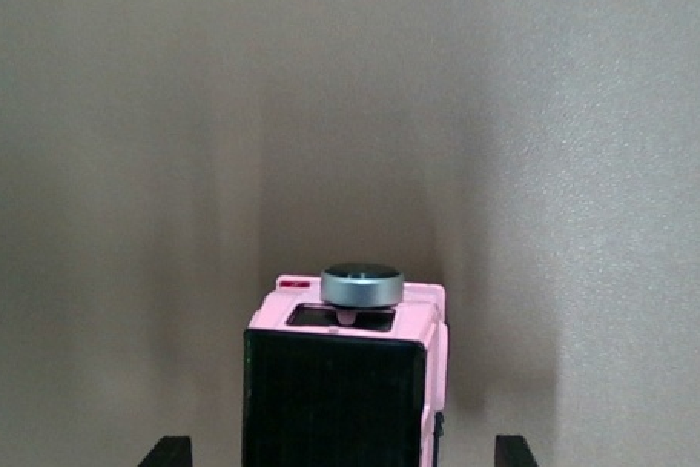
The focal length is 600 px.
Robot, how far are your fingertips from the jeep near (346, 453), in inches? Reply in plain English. Straight-line range from the fingertips to the jeep near (346, 453): 1.5 inches.
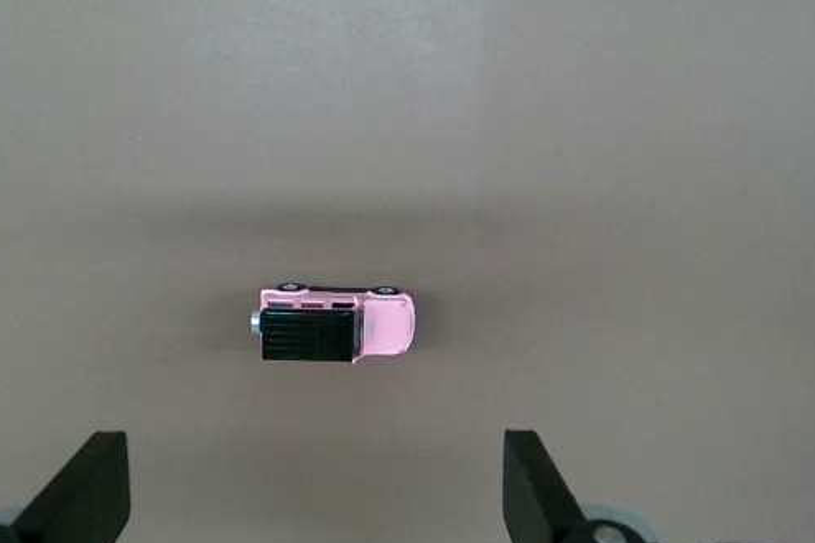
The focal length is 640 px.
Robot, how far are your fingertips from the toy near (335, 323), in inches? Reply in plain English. Straight-line range from the fingertips to the toy near (335, 323): 12.7 inches.
